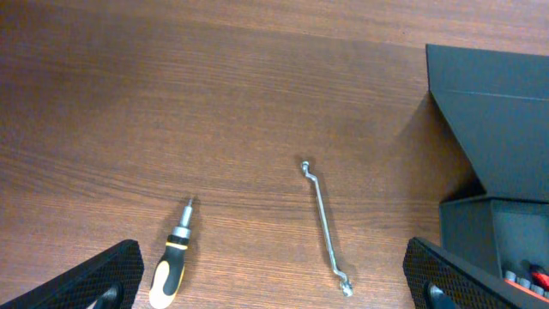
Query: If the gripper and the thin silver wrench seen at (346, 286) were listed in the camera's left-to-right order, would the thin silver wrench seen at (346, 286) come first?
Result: no
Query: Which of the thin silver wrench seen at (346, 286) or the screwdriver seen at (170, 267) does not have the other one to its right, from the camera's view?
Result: the thin silver wrench
